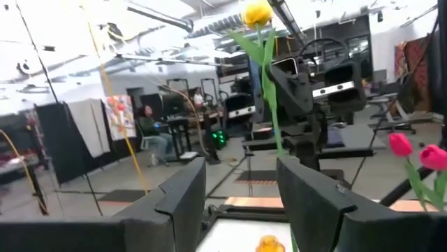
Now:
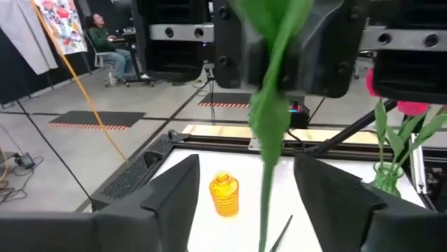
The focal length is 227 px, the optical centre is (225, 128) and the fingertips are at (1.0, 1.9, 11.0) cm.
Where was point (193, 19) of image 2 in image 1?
[248, 104]
